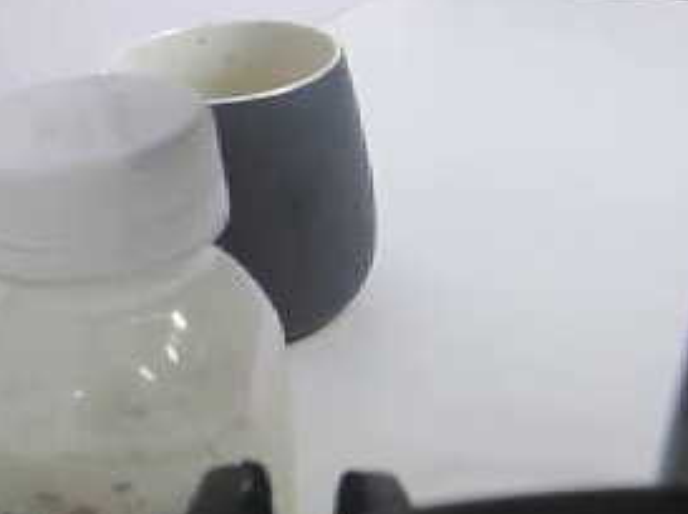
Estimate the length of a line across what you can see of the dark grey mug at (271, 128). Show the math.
Physical size ≈ 10.5 cm
Edge pixels: (209, 23), (364, 285)
Size in the image = √((364 − 209)² + (285 − 23)²) = 304 px
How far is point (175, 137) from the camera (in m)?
0.179
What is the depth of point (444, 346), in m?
0.382
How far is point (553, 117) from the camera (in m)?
0.537
